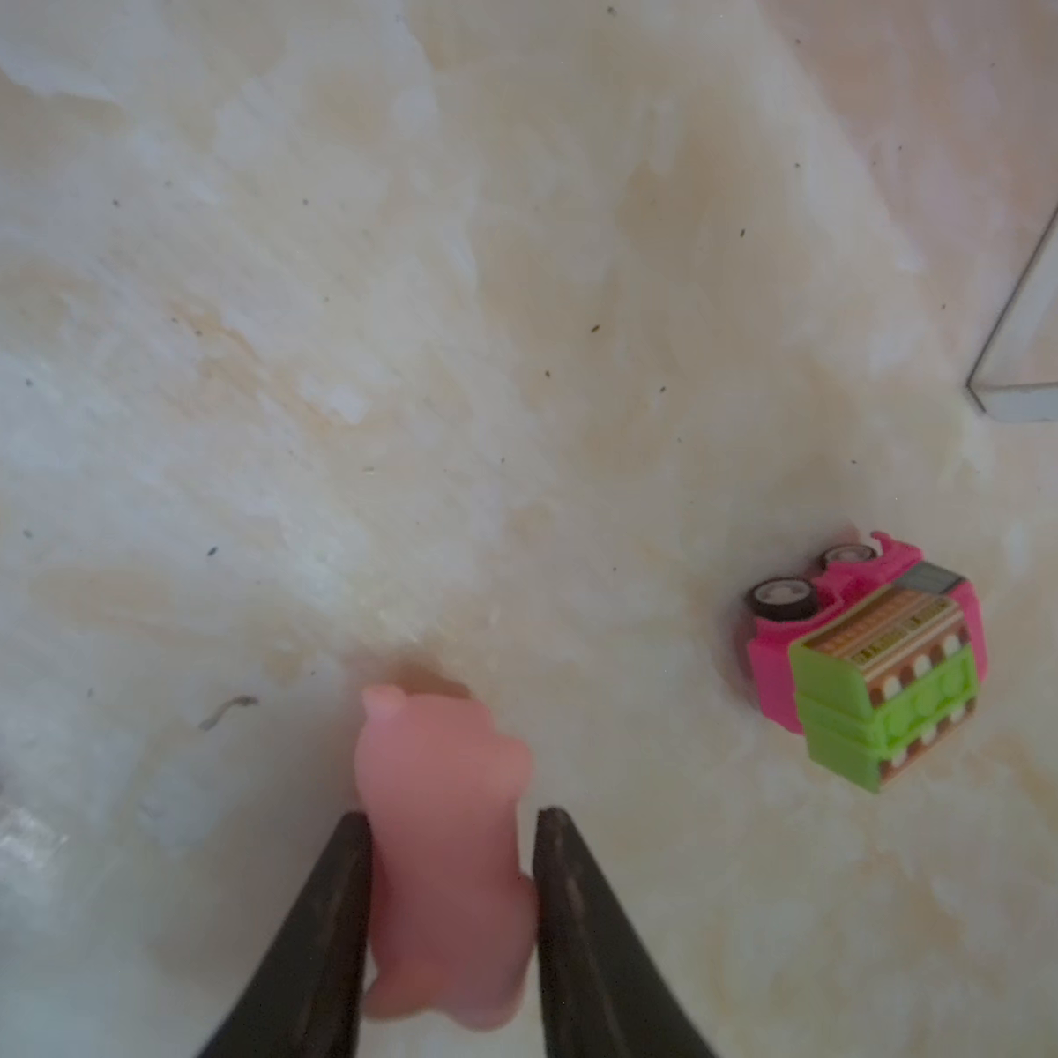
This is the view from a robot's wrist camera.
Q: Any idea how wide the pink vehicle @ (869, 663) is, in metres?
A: Something like 0.05 m.
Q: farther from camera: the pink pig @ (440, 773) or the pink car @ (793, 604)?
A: It's the pink car.
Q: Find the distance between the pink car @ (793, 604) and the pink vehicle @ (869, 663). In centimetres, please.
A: Approximately 2 cm.
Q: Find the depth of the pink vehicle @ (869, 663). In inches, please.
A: Looks like 4 in.
